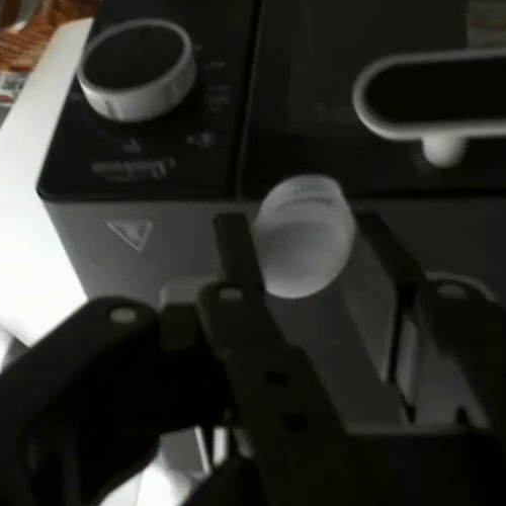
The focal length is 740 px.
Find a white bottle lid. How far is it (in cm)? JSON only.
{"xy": [304, 226], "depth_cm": 15.6}
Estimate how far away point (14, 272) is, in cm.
64.8
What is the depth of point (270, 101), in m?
0.265
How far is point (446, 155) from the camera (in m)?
0.223
